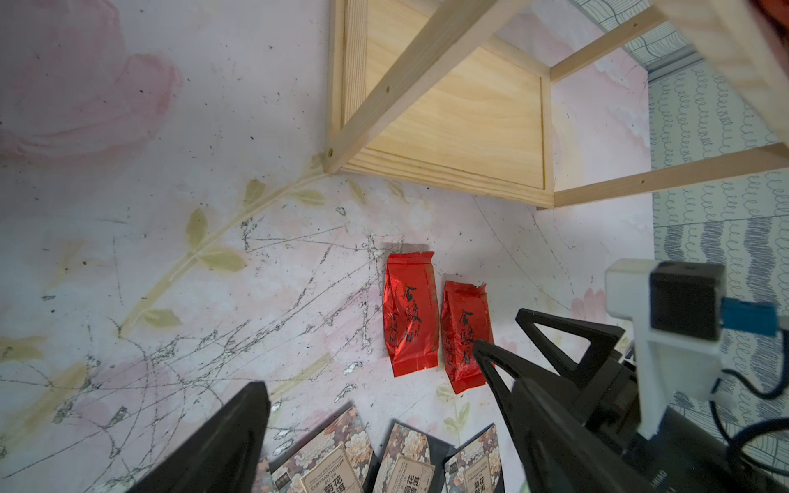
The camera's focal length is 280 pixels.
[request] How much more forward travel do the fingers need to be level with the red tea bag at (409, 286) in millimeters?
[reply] Approx. 147mm.
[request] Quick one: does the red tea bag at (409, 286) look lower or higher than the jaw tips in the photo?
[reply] Higher.
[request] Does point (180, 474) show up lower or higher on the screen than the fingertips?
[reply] Lower.
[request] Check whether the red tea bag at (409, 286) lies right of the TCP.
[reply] Yes.
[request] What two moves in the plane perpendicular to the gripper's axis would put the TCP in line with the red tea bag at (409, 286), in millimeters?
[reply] 19mm to the right, 63mm down.
